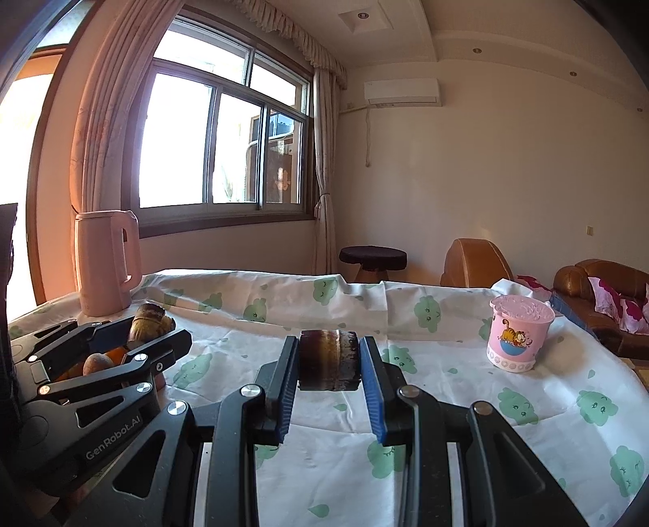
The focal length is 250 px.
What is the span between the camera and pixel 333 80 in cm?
203.6

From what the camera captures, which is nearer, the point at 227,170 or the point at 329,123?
the point at 227,170

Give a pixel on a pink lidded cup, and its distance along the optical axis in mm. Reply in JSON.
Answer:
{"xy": [517, 333], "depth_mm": 242}

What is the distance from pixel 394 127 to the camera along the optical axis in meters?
2.145

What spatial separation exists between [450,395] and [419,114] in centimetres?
264.1

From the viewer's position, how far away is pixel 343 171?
2488 mm

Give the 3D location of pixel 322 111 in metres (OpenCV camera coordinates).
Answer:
(-0.048, -1.616, 1.998)

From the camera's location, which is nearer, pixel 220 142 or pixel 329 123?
pixel 220 142

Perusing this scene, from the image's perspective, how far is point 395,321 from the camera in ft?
1.217

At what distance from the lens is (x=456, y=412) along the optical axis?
6.9 cm

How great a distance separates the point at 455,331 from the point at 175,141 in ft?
5.343

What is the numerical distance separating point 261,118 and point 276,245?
3.556ft

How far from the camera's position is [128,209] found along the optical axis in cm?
90.0

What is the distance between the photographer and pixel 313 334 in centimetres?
12.1

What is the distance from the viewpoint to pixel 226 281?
452mm

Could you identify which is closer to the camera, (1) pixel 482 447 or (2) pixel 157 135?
(1) pixel 482 447

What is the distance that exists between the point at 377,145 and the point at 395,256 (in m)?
1.237

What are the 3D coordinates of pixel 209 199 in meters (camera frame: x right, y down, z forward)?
(-0.751, -0.509, 1.405)
